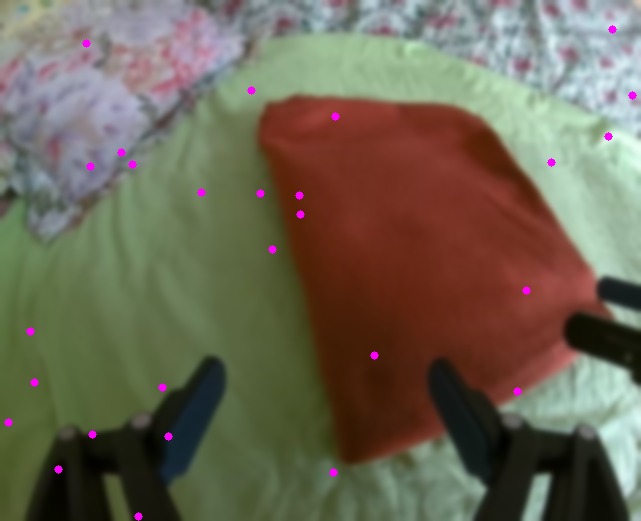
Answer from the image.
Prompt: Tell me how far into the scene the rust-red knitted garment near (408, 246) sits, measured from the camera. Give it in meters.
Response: Around 0.179 m

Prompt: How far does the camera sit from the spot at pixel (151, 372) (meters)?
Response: Around 0.162 m

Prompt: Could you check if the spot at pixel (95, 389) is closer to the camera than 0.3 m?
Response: Yes

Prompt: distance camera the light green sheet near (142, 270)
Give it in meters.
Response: Around 0.205 m

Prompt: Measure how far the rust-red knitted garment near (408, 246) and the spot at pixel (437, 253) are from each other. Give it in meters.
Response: Around 0.019 m

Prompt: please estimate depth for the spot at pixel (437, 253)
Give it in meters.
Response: Around 0.177 m

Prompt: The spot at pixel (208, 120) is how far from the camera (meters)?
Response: Around 0.312 m

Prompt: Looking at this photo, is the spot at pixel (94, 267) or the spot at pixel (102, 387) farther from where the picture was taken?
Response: The spot at pixel (94, 267)

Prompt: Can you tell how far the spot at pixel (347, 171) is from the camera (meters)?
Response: Around 0.215 m

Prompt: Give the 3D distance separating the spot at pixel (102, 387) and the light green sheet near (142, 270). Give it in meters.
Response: Around 0.098 m

